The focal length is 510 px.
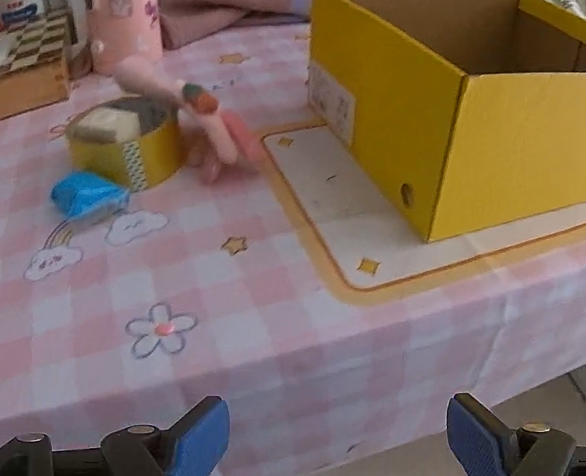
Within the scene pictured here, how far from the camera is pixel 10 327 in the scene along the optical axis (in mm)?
266

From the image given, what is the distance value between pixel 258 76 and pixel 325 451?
37.5 cm

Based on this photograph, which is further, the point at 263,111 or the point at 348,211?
the point at 263,111

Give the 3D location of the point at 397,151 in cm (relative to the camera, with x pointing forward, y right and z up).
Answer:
(32.6, 6.8, 5.7)

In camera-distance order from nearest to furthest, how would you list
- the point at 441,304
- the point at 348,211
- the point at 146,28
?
the point at 441,304 → the point at 348,211 → the point at 146,28

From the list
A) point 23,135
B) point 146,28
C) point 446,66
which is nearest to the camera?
point 446,66

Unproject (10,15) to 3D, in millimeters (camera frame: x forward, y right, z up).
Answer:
(637, -438, 348)

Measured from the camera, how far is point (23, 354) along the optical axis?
25.2 cm

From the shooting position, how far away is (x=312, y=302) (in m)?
0.28

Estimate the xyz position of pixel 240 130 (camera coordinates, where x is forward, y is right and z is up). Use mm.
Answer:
(356, -38, 77)

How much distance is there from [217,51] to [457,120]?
406mm

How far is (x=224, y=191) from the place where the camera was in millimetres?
360

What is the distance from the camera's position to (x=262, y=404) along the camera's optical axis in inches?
10.76

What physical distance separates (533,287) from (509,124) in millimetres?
103

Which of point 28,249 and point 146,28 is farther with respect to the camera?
point 146,28

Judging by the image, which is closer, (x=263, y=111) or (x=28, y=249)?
(x=28, y=249)

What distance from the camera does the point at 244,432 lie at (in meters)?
0.29

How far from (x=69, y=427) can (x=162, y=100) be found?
9.17 inches

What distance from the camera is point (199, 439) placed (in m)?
0.11

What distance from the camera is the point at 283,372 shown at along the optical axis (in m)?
0.26

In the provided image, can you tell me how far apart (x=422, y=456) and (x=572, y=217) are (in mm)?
756

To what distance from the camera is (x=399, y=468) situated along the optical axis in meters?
0.92

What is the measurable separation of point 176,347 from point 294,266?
0.09 meters
